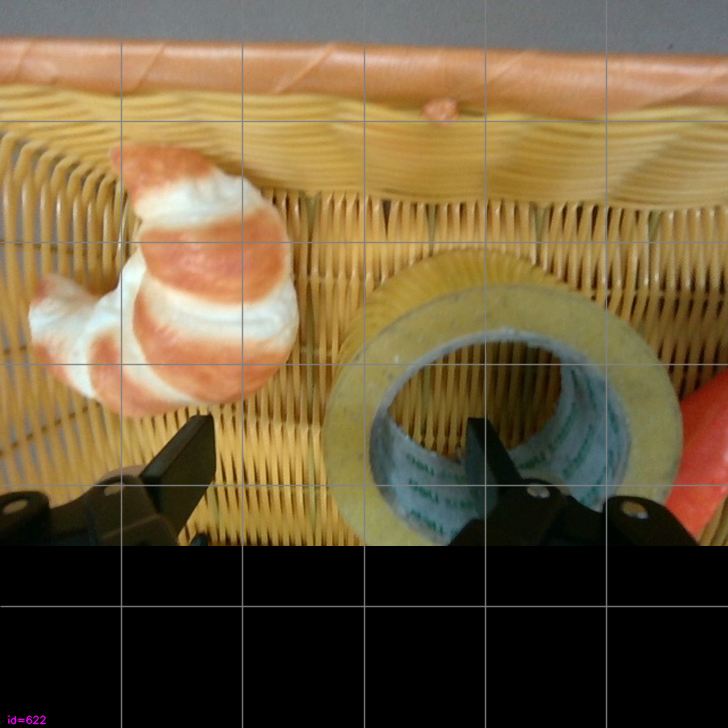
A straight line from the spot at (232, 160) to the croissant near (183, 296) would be 0.049 meters long.
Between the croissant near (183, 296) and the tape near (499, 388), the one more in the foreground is the croissant.
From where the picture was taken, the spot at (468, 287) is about 0.127 meters away.
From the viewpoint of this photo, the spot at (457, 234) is 0.171 meters away.
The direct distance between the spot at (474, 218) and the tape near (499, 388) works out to 0.073 meters.
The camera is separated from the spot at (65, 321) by 0.153 meters.
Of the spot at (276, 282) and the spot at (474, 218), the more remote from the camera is the spot at (474, 218).
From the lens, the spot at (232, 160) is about 0.150 meters away.
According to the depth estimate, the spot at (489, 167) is 0.141 meters from the camera.
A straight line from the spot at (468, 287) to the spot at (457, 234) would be 0.048 meters long.
